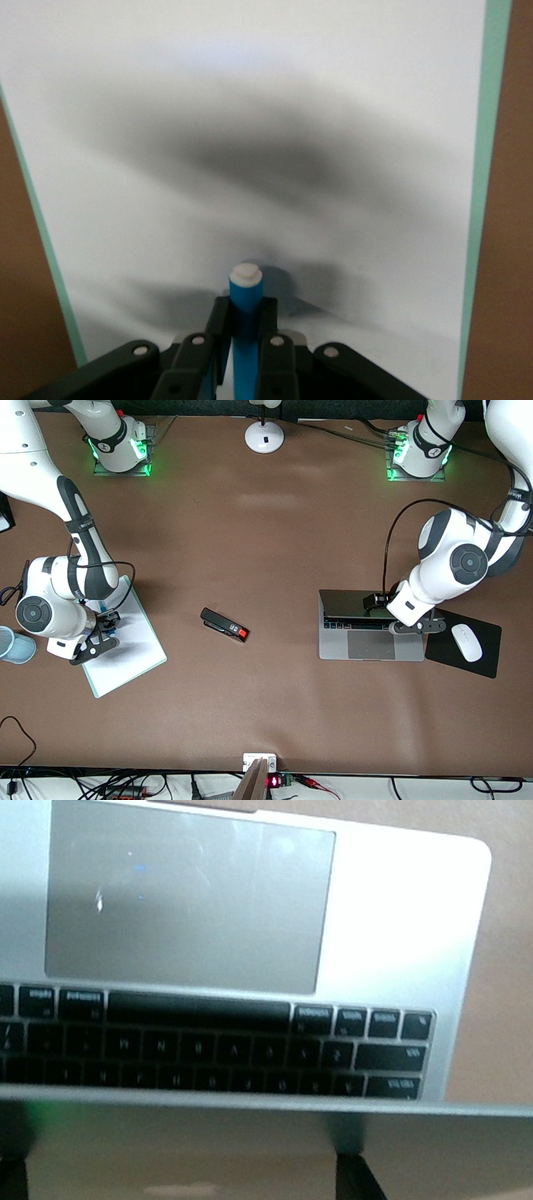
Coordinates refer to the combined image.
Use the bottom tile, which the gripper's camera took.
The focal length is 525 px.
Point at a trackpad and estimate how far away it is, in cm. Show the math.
Position in the image: (186, 904)
Edges: (49, 886), (324, 914)
Apparent size = √((324 − 49)² + (914 − 886)²) = 276 px
Physical size ≈ 13.5 cm
Distance = focal length × physical size ÷ apparent size = 525 × 13.5 ÷ 276 = 25.7 cm
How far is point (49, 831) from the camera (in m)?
0.24
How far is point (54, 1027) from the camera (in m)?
0.26
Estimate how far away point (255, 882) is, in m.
0.26
